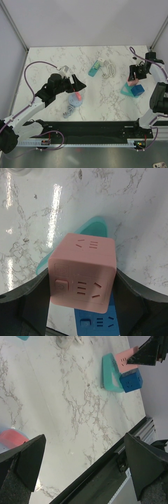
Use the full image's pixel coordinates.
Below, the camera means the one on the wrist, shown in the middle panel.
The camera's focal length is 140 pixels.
[INFO] the pink cube socket at [88, 255] - width (cm): 6
[INFO] greater camera distance (the teal stand at [95, 229], the pink cube socket at [88, 255]): teal stand
